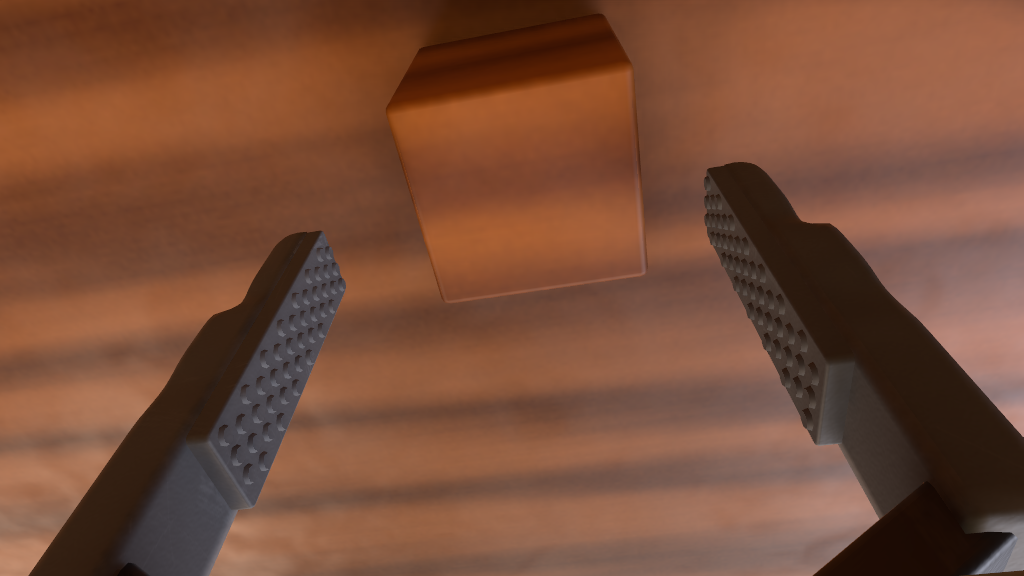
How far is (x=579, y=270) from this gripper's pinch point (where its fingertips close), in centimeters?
2.0

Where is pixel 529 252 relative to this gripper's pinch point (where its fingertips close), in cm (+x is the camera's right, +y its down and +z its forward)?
(0.3, 0.4, 0.7)

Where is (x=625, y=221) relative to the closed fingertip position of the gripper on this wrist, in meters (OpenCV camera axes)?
(0.024, -0.002, 0.002)

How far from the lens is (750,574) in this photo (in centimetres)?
30.0

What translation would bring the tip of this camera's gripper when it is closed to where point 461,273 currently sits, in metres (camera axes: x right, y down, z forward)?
(-0.012, 0.009, 0.011)

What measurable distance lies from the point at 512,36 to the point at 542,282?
0.203ft

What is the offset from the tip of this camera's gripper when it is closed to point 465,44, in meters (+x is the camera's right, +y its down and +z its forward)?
(-0.012, -0.049, 0.022)

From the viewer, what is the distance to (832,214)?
7.51 inches

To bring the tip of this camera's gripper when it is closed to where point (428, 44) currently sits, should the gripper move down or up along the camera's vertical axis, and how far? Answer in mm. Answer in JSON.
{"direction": "up", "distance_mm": 52}

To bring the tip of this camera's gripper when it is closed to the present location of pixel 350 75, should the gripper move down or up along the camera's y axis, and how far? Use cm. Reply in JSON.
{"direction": "up", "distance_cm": 4.6}

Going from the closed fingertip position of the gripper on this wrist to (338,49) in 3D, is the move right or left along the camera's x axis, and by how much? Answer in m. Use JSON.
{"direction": "left", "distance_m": 0.047}

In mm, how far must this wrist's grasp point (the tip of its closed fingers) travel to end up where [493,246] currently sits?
9

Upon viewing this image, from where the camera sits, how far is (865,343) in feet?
0.247

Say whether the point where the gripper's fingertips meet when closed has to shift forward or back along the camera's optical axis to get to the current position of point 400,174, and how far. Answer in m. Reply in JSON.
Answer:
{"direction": "forward", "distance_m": 0.051}

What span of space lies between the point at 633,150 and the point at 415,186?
46 millimetres

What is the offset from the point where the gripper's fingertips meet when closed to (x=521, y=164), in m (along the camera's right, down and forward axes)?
(0.001, -0.014, -0.005)

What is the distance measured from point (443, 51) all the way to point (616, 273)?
0.070m

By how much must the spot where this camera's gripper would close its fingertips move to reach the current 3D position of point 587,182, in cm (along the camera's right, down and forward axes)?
(1.5, -1.0, -0.3)

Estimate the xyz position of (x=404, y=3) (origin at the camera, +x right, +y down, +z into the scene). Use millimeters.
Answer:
(-27, -73, 159)

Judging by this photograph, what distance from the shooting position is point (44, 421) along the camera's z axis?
24.6 centimetres
